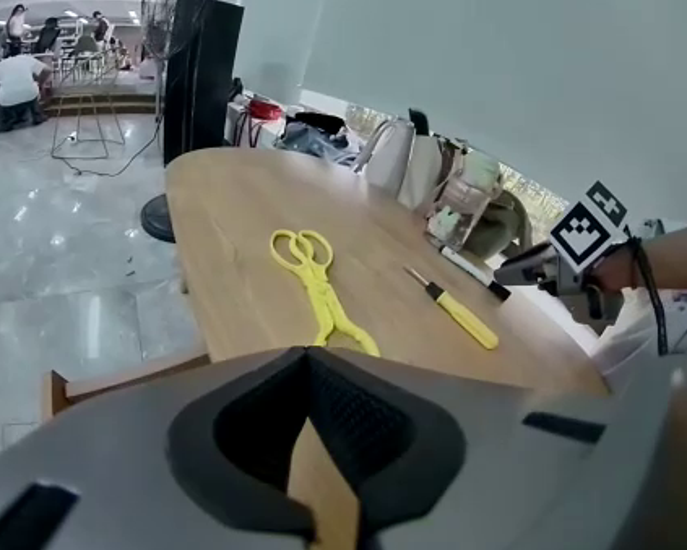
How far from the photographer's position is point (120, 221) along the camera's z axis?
0.786 meters

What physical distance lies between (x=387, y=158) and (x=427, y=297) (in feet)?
1.424

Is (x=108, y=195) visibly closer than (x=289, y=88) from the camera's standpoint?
Yes

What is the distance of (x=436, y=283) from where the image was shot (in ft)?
1.209

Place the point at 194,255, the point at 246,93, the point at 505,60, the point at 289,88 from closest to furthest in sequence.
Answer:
the point at 194,255 < the point at 505,60 < the point at 289,88 < the point at 246,93

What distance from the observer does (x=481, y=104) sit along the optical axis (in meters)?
0.589

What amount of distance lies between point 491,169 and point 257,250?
388 millimetres

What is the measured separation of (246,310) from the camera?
0.226m

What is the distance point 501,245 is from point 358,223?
1.048 feet

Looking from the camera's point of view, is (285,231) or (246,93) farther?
(246,93)

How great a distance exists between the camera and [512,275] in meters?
0.331

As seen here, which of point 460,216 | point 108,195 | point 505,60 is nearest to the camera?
point 460,216

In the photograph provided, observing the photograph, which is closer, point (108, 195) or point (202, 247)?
point (202, 247)

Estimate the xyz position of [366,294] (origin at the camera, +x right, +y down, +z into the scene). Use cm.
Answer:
(2.7, 2.4, 30.2)

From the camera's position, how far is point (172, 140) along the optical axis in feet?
3.803

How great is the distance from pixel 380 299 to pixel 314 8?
5.051 feet

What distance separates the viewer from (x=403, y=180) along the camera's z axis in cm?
60.4

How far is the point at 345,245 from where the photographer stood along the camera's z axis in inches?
14.48

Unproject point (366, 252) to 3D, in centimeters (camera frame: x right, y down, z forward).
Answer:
(3.5, -3.4, 37.2)

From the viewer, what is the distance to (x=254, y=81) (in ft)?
4.810

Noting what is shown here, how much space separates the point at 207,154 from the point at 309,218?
325 mm

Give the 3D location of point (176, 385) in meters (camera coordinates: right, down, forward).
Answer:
(-0.056, 0.041, 0.072)

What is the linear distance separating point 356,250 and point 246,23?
2.535 meters
